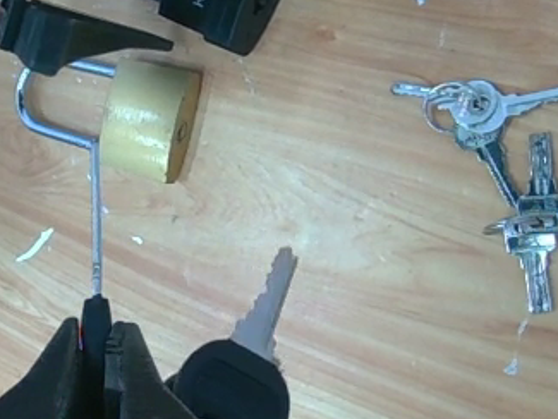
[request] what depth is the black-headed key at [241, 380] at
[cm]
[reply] Its depth is about 18 cm.
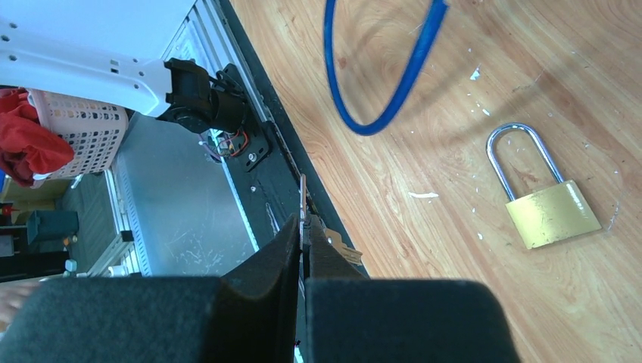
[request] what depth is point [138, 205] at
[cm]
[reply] Its depth is about 78 cm.
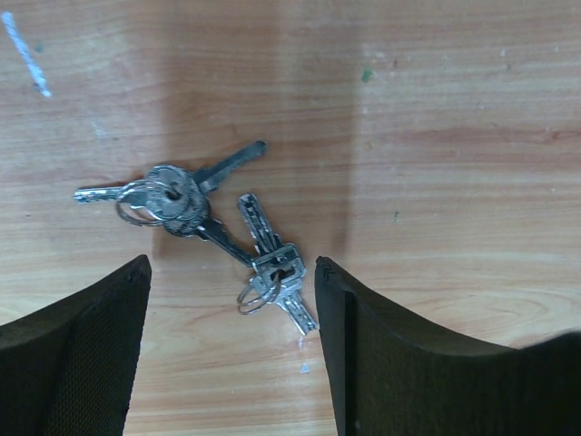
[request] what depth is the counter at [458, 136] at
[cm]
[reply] Its depth is about 14 cm.
